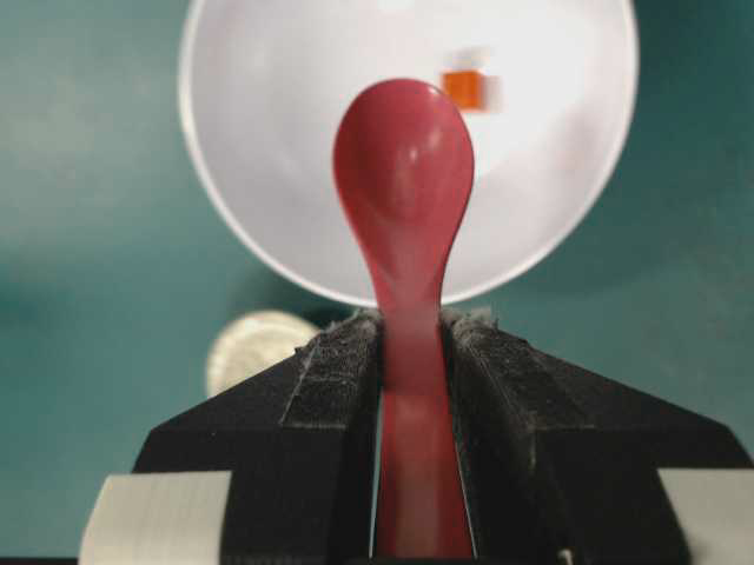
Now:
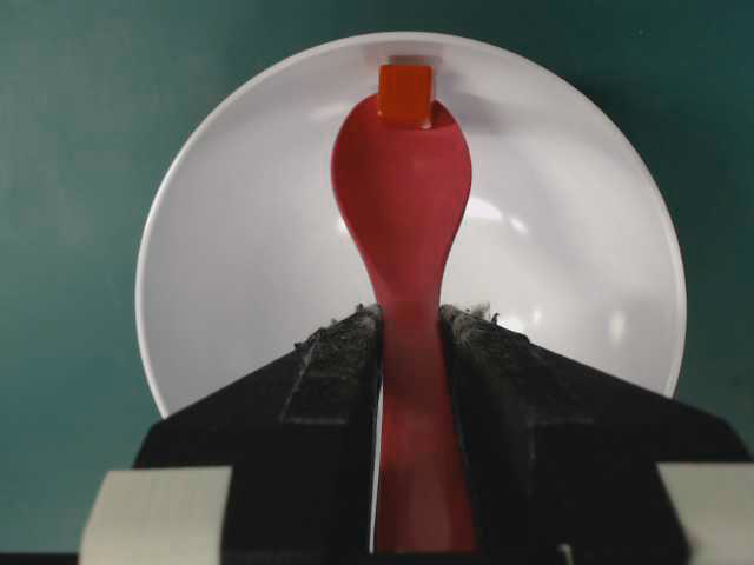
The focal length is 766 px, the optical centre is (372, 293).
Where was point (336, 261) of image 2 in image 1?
[351, 26]
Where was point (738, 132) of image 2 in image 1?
out of view
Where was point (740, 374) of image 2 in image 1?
[735, 107]
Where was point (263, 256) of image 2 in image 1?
[285, 20]
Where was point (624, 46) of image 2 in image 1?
out of view
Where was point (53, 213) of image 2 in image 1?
[109, 19]
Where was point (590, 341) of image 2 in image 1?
[578, 63]
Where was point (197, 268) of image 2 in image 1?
[225, 24]
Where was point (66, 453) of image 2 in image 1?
[136, 237]
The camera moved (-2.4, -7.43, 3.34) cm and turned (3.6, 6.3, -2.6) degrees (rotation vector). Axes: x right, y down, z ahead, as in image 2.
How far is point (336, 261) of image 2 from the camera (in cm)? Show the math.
In image 1: (351, 26)
Lens distortion: small
With the camera's turn undone = (351, 26) rotated by (-3.6, -6.3, 2.6) degrees = (278, 74)
Shift in y = 74 − 261 = -187 px
Pixels from centre = 74 − 293 = -219 px
Depth = (focal length × move down − pixels from centre × move ahead) / shift = (766 × (-7.43) − (-219) × 3.34) / (-187) = (-5691.38 − (-731.46)) / (-187) = -4959.92 / (-187) = 26.5 cm
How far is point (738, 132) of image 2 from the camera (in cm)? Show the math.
In image 1: out of view, so can't triangulate
Depth ≈ 25.8 cm
